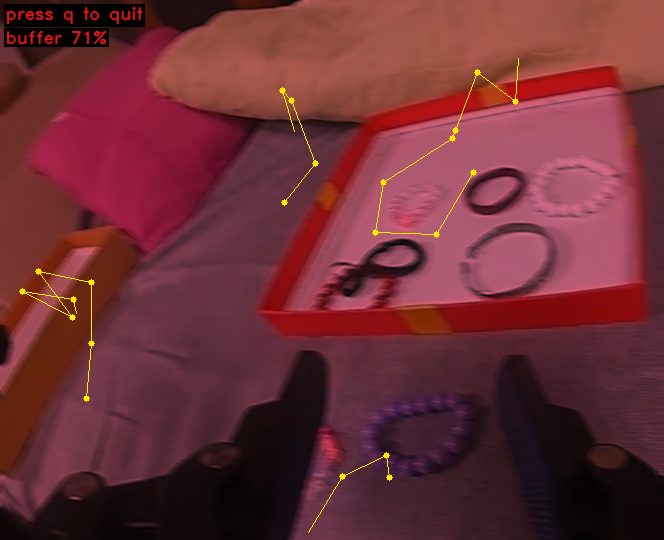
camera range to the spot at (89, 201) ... 27 inches.
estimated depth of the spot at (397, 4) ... 22 inches.
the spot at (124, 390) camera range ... 17 inches.
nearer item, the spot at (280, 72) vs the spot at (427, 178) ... The spot at (427, 178).
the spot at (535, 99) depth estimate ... 16 inches.
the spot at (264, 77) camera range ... 22 inches.
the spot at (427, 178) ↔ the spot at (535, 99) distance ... 5 inches.
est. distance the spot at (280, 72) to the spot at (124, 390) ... 15 inches.
